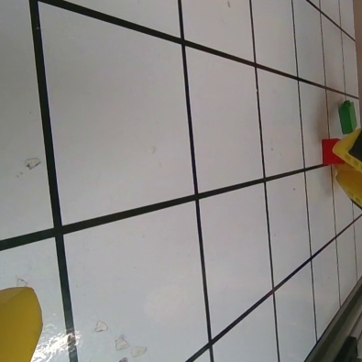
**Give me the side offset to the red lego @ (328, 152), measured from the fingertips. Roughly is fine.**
It's 143 millimetres to the right.

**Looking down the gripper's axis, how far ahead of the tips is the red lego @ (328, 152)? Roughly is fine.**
356 millimetres.

